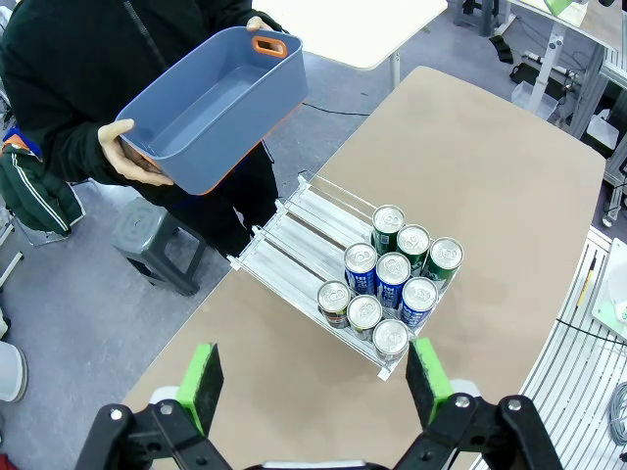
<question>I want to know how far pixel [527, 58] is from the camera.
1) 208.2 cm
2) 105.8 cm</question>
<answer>1</answer>
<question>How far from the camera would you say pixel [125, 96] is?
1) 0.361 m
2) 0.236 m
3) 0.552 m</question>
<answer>3</answer>
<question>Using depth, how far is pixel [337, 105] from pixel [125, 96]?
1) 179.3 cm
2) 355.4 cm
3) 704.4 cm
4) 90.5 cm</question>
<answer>1</answer>
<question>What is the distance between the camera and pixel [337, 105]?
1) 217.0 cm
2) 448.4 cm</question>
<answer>1</answer>
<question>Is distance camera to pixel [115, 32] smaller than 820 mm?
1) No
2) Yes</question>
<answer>2</answer>
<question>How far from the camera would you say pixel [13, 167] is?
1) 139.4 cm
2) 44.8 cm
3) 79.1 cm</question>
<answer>1</answer>
